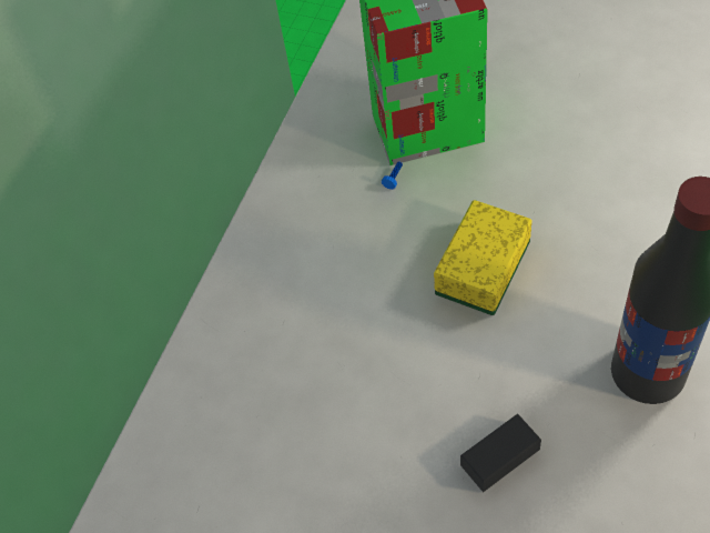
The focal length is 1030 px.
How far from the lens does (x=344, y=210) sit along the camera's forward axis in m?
0.940

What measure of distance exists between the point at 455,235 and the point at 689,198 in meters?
0.270

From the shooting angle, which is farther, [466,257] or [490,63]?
[490,63]

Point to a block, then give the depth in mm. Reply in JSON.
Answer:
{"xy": [500, 452], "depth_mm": 774}

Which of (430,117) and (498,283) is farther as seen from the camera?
(430,117)

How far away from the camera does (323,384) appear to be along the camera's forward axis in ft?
2.768

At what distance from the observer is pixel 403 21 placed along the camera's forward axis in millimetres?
832

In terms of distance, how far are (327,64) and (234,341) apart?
324mm

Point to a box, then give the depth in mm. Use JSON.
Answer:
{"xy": [426, 73], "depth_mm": 875}

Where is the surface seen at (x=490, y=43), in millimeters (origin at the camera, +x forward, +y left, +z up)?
(1039, -137, 225)

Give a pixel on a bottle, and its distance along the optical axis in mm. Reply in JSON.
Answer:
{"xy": [671, 298], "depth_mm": 687}

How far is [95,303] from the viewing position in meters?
1.478

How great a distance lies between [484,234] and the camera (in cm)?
87.1

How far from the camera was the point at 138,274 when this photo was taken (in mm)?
1579

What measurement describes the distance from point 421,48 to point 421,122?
91 millimetres

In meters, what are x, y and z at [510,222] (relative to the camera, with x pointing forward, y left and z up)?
(0.875, -0.133, 0.037)

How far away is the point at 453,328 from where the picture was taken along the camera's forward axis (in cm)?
86.2

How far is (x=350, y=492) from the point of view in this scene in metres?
0.791

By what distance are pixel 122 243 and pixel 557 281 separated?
0.813 meters

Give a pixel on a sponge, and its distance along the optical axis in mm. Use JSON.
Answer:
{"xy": [483, 257], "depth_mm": 858}
